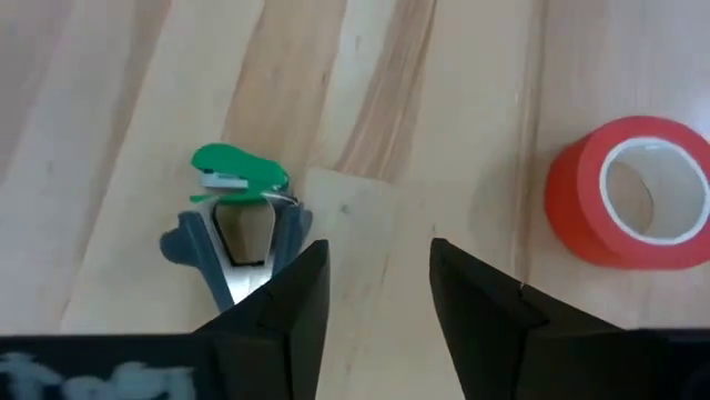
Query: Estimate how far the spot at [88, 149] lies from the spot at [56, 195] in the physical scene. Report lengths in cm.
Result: 2.4 centimetres
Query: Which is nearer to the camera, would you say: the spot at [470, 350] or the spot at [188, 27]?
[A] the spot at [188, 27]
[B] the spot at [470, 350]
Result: [B] the spot at [470, 350]
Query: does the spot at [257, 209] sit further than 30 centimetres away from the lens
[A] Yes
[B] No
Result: [B] No
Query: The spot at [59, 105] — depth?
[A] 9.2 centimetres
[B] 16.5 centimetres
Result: [B] 16.5 centimetres
